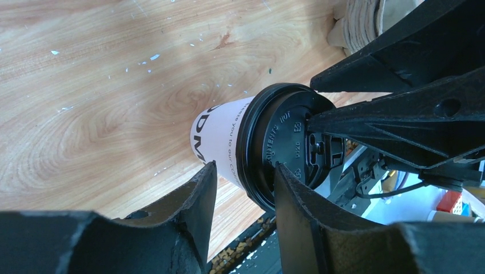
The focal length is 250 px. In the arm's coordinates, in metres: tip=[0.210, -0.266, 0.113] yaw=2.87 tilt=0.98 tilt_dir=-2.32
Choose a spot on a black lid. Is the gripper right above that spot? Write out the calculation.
Black lid: at (275, 139)
Spot straight below the gripper: (244, 168)
Error right in the picture ≈ 0.014 m
Error up in the picture ≈ 0.017 m
Picture right, in the arm's axes = (cos(yaw), sin(yaw)) = (cos(2.87), sin(2.87)) = (-0.963, 0.268)
Picture up, in the arm's axes = (-sin(yaw), cos(yaw)) = (-0.268, -0.963)
Move = error right · picture right + error up · picture up = 0.014 · (-0.963, 0.268) + 0.017 · (-0.268, -0.963) = (-0.018, -0.013) m
Goal = tip + move = (0.210, -0.266) + (-0.018, -0.013) = (0.192, -0.279) m
Length of the move = √((-0.018)² + (-0.013)²) = 0.022 m
Lined up (within 0.02 m)? 0.022 ≥ 0.02, so no
